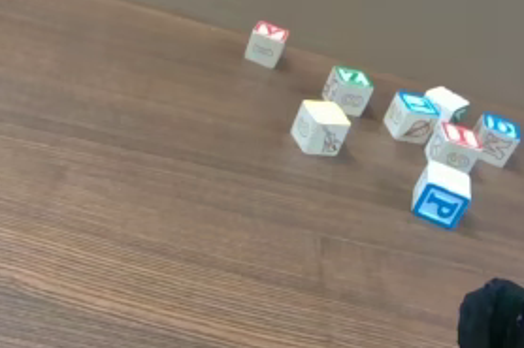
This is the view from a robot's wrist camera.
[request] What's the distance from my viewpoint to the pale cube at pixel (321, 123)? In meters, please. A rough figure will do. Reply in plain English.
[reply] In camera coordinates, the pale cube at pixel (321, 123) has a depth of 0.45 m.
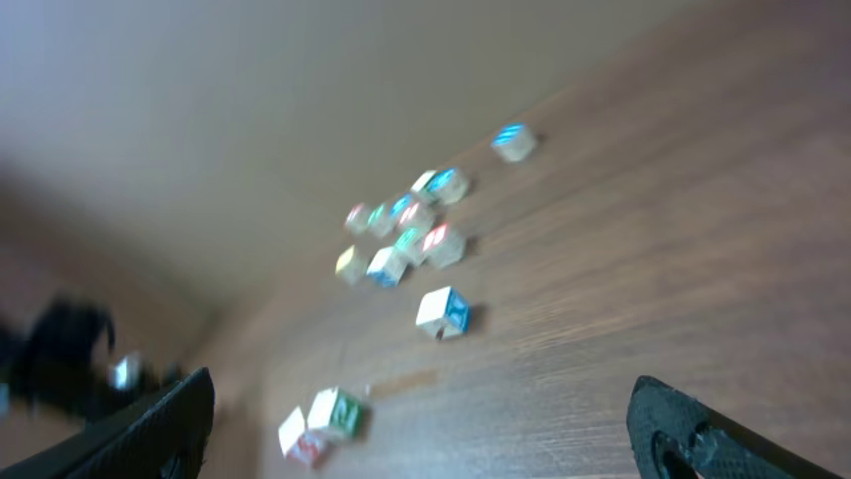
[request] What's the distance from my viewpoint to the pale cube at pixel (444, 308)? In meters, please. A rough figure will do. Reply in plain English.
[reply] In camera coordinates, the pale cube at pixel (444, 308) has a depth of 0.35 m.
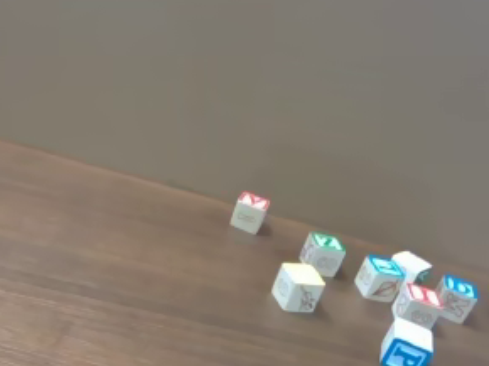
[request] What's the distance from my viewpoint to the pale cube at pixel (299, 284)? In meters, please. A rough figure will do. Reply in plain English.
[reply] In camera coordinates, the pale cube at pixel (299, 284) has a depth of 0.45 m.
